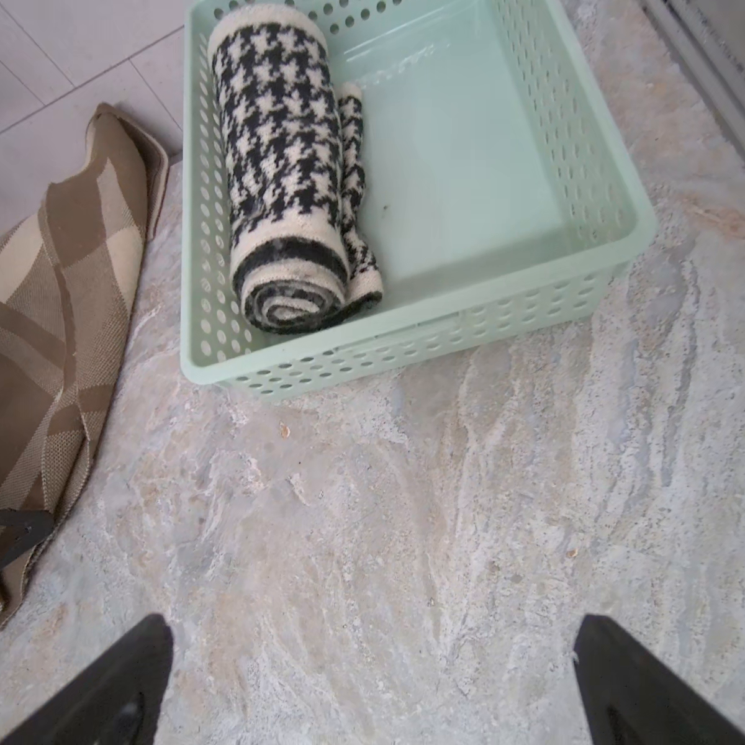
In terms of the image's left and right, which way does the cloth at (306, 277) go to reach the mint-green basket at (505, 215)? right
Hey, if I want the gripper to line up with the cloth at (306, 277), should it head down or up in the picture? up
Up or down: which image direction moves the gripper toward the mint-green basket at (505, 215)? up
